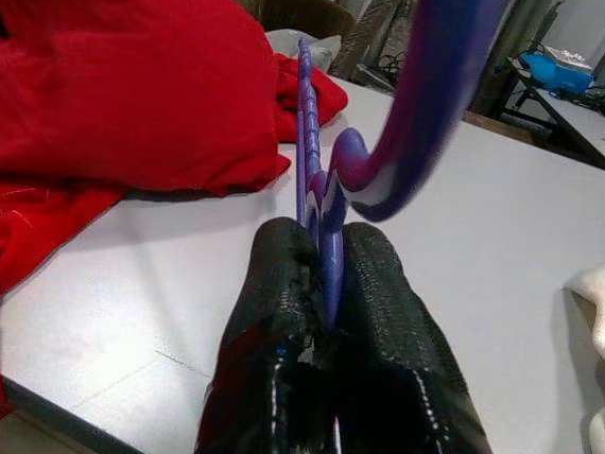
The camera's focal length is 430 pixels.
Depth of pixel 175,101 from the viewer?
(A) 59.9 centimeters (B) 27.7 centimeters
(B)
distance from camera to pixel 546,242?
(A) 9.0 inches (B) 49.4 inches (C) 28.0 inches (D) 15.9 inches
(D)
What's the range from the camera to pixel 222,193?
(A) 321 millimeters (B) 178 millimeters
(A)
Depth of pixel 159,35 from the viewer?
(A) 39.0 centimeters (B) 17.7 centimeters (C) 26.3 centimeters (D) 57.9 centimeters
(C)
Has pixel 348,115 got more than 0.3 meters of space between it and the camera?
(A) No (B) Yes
(B)
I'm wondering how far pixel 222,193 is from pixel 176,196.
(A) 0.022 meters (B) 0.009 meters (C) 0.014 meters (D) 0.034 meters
(D)
